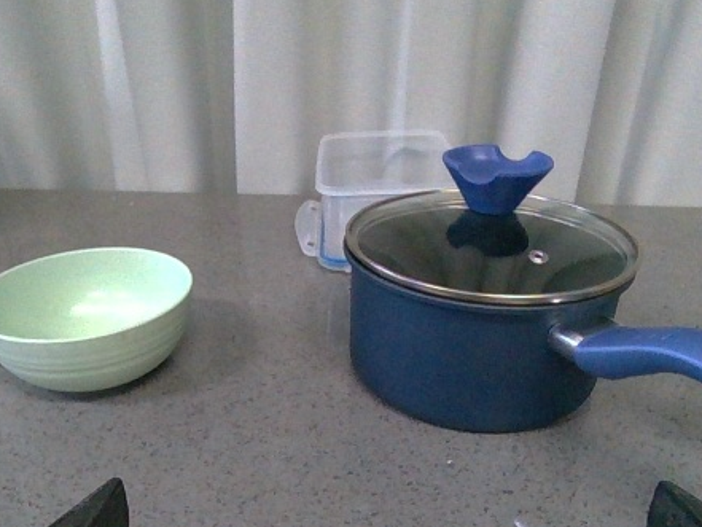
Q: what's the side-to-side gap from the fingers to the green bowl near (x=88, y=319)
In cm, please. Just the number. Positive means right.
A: -17.7
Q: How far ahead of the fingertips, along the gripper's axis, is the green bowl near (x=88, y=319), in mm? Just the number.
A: 326
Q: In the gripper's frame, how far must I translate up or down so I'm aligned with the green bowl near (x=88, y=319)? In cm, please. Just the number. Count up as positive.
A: -13.4
